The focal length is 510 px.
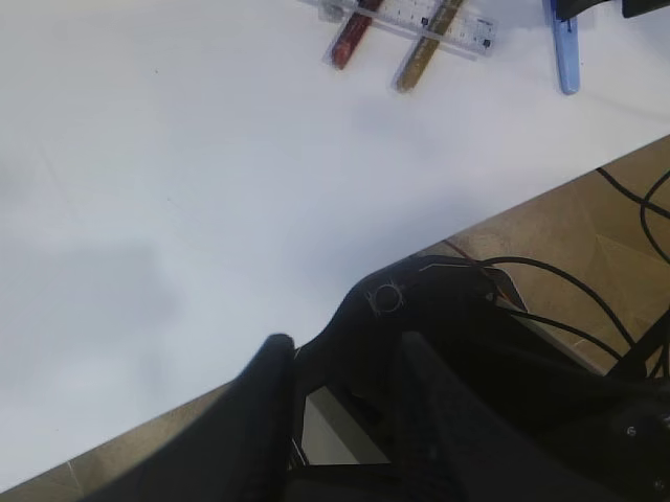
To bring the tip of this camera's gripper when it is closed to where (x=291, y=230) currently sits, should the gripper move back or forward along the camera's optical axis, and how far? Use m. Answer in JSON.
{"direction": "forward", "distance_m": 0.244}

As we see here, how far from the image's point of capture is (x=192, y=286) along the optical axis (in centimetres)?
35.0

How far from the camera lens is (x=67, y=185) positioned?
0.34 metres

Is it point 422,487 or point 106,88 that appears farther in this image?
point 106,88

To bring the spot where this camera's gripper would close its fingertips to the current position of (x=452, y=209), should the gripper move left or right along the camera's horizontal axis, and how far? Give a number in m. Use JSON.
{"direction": "right", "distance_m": 0.085}

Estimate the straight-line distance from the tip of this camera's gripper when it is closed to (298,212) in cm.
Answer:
25.2

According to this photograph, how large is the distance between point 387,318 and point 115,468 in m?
0.66

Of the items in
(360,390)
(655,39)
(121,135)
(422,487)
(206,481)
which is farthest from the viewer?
(360,390)

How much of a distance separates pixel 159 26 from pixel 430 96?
0.20 m

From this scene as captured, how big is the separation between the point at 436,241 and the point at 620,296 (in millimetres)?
1161

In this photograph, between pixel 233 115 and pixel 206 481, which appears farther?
pixel 233 115

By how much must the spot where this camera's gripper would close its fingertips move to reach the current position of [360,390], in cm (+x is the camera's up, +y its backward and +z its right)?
(-23.8, -76.8, 4.0)

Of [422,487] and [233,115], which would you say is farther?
[233,115]

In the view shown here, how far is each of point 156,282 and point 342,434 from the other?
1.802 feet

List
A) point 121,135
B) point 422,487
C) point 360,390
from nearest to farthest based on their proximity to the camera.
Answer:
point 422,487 < point 121,135 < point 360,390

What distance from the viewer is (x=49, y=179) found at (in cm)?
34.1

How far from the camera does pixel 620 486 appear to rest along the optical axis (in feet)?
1.16

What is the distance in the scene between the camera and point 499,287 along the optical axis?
3.767ft

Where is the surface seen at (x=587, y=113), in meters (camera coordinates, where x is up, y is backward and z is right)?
(0.096, -0.414, 0.201)

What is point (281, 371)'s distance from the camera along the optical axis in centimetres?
9.8

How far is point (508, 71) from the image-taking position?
0.41 meters

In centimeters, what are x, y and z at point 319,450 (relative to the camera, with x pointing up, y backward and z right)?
(-38.4, -91.9, -2.9)

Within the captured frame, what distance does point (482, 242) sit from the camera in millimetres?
1259

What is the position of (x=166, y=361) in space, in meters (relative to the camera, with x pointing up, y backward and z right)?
(-0.084, -0.343, -0.112)

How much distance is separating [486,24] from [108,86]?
27.7 cm

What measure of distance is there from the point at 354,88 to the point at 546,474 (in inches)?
13.55

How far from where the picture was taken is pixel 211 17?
368mm
